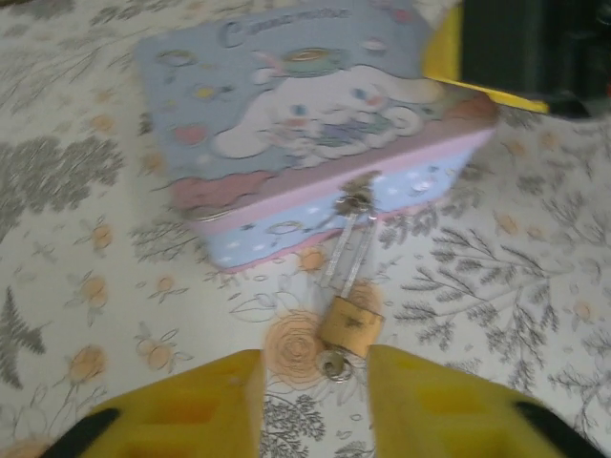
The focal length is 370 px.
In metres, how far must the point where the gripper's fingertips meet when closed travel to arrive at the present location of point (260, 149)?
0.114

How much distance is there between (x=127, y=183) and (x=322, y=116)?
0.491 ft

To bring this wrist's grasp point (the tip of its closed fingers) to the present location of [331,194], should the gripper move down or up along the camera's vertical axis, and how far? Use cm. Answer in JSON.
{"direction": "up", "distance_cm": 5.2}

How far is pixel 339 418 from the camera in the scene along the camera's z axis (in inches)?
7.66

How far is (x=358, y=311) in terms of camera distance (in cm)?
20.4

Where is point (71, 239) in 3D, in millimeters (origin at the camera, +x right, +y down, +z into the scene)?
(-151, 7, 235)

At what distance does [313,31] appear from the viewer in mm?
218

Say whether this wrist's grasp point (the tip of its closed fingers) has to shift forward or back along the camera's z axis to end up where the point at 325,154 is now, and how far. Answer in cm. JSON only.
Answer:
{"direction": "forward", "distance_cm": 8.5}

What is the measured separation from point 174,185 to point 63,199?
0.428 feet

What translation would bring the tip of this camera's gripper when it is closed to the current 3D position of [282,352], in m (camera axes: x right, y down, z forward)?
(-0.017, 0.035, 0.115)

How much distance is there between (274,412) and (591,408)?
17.2cm

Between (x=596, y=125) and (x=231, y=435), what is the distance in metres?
0.356

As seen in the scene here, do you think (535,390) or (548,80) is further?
(535,390)

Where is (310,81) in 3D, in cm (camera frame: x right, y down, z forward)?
(0.1, -8.0, 19.9)

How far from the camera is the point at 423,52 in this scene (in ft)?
0.698

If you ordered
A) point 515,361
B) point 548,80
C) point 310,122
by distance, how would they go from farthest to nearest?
point 515,361 → point 310,122 → point 548,80

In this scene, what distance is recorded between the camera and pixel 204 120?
18.5cm

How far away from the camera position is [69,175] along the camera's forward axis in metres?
0.257

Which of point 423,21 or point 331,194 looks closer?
point 331,194

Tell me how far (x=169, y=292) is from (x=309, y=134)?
0.125 meters

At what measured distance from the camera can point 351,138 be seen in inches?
7.22

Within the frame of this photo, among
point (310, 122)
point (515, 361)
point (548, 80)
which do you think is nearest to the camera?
point (548, 80)

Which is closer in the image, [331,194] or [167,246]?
[331,194]

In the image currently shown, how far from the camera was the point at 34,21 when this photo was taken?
32.8 centimetres

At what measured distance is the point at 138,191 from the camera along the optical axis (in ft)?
0.828

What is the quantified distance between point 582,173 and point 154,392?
31.6 centimetres

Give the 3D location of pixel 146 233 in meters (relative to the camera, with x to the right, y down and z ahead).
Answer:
(-0.104, 0.002, 0.239)
